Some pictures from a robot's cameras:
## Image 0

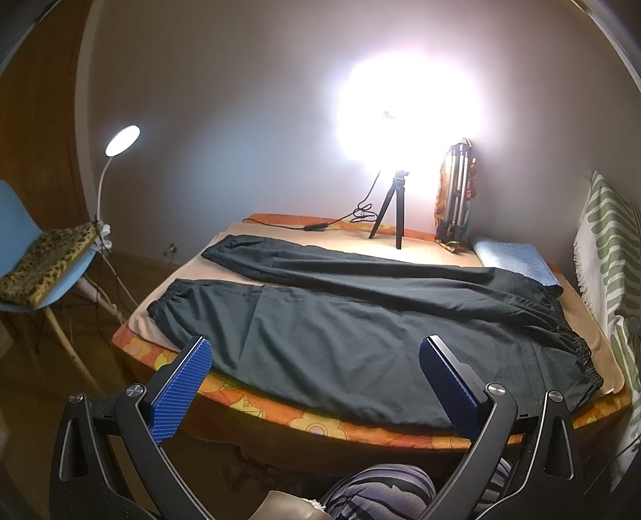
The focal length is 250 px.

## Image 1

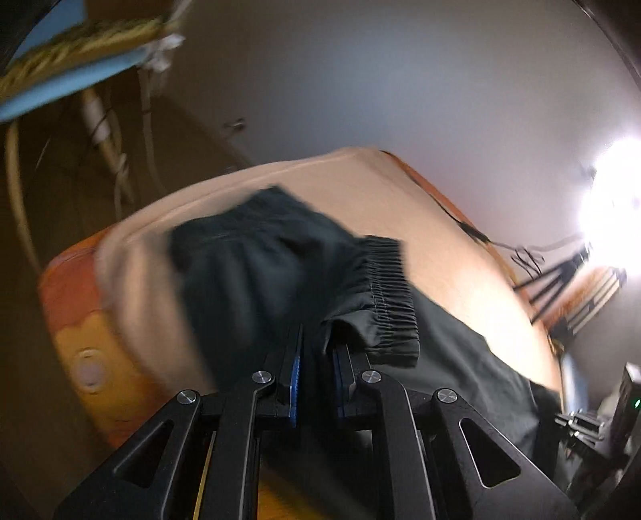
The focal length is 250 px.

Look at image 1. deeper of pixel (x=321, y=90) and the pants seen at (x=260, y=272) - pixel (x=321, y=90)
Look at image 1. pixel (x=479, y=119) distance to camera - 357 mm
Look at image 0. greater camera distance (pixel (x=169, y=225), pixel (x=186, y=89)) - pixel (x=169, y=225)
